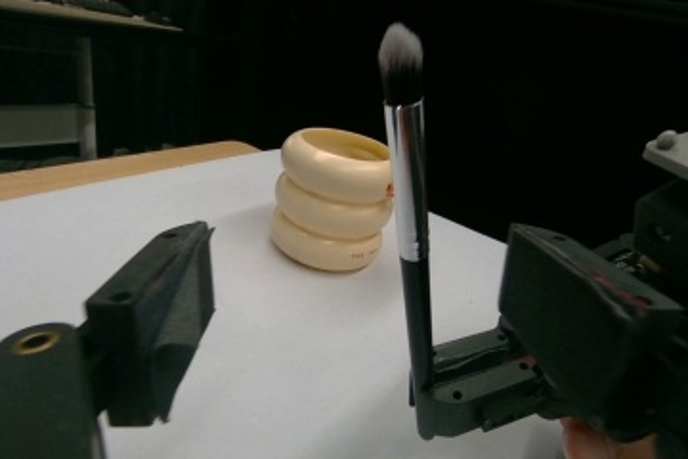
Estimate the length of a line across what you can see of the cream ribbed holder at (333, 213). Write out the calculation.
True size ≈ 12.4 cm
Opposite edges: (325, 268), (341, 131)
Size in pixels = √((341 − 325)² + (268 − 131)²) = 138 px
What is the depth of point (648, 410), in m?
0.072
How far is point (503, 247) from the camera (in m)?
0.471
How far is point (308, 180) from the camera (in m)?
0.313
